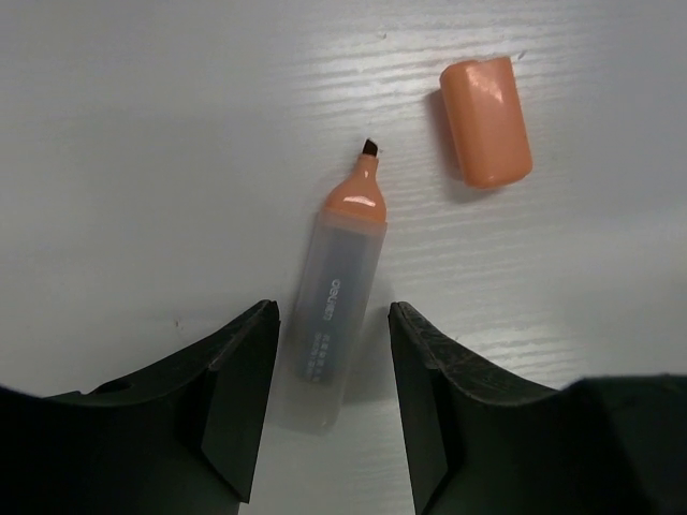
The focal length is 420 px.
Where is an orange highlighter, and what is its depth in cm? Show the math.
Position in the image: (351, 220)
Opposite edges: (305, 404), (373, 142)
Size in the image = √((373 - 305)² + (404 - 142)²) = 271 px
Physical size ≈ 9.7 cm
Depth = focal length · physical size / size in the image = 420 · 9.7 / 271 = 15.0 cm
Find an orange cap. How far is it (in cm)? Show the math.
Position in the image: (478, 88)
Opposite edges: (473, 60), (500, 186)
Size in the image = √((500 - 473)² + (186 - 60)²) = 129 px
Physical size ≈ 4.1 cm
Depth = focal length · physical size / size in the image = 420 · 4.1 / 129 = 13.3 cm
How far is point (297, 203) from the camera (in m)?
0.146
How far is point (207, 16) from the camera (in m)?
0.137
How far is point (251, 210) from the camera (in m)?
0.145
